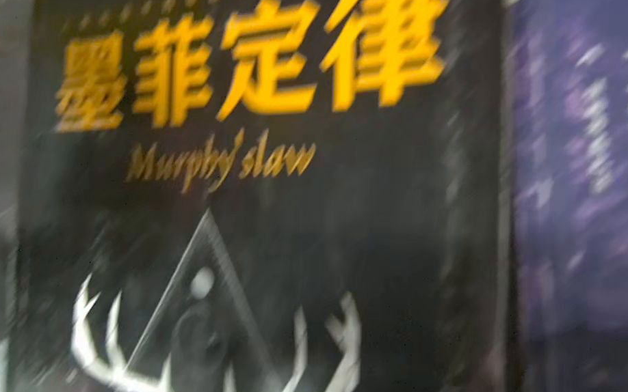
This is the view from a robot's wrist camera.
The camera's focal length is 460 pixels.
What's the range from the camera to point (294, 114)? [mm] approximately 125 mm
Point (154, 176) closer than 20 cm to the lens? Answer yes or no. yes
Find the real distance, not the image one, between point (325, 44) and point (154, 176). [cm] approximately 6.1 cm
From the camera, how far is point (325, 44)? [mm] approximately 125 mm
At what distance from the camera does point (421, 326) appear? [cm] approximately 10.8 cm
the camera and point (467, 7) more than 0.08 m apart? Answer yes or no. yes
